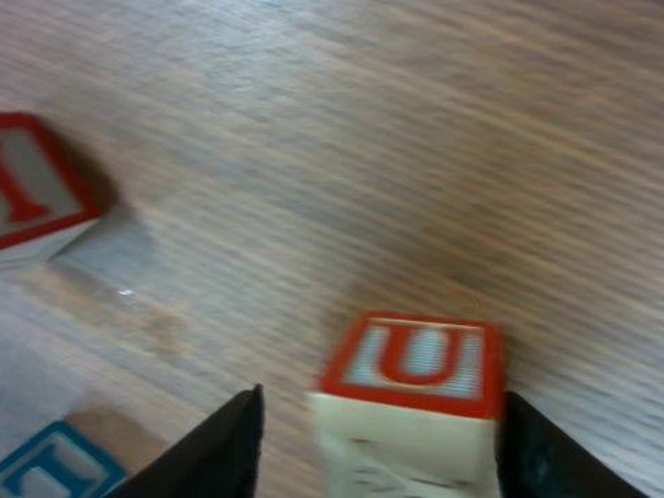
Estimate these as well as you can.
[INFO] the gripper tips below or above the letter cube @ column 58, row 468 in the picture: above
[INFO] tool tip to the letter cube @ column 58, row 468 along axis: 2.2 centimetres
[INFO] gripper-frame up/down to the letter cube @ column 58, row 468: 4.6 centimetres down
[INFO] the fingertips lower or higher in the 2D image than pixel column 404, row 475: higher
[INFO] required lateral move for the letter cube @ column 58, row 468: left
